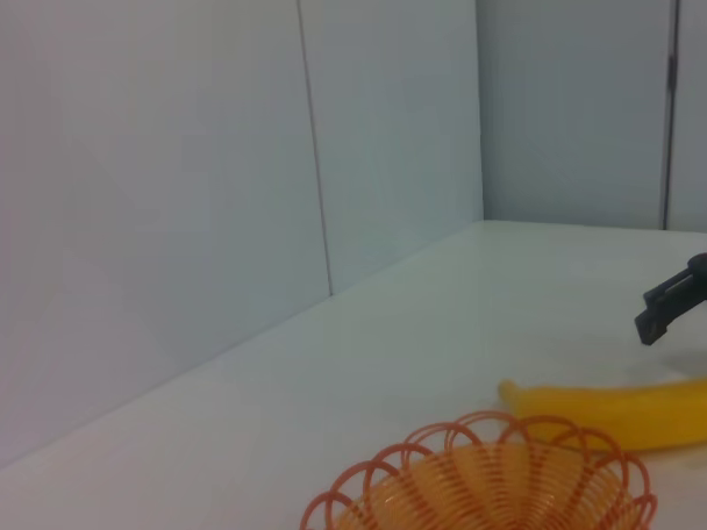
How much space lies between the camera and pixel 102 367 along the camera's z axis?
0.548 meters

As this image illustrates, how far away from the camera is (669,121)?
2.925 ft

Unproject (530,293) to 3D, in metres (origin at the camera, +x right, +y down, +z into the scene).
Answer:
(0.180, 0.029, 0.723)

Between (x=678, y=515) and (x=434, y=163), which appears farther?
(x=434, y=163)

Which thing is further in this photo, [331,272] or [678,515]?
[331,272]

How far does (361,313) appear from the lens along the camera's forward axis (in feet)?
2.350

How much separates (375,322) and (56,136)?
0.331 metres

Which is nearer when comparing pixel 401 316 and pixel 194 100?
pixel 194 100

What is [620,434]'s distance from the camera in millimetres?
421

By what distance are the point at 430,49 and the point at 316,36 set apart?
0.225m

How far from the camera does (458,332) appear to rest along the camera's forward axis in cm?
63.9

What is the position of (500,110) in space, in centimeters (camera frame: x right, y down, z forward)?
(20.8, -21.8, 100.6)

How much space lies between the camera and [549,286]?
2.418ft

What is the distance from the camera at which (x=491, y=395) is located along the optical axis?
1.694 feet

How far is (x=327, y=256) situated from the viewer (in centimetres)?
75.7

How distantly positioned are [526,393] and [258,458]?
0.593 feet

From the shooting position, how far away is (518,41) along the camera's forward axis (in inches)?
37.92

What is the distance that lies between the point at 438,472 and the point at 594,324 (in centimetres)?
31.3

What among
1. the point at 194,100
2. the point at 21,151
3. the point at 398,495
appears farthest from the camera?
the point at 194,100

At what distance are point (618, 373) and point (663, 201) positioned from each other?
47.0 cm

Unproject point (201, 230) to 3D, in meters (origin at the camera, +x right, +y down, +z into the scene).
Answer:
(-0.130, -0.030, 0.609)

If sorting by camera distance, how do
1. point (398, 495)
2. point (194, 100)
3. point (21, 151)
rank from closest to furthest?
point (398, 495)
point (21, 151)
point (194, 100)

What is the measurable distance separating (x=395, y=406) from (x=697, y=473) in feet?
0.651
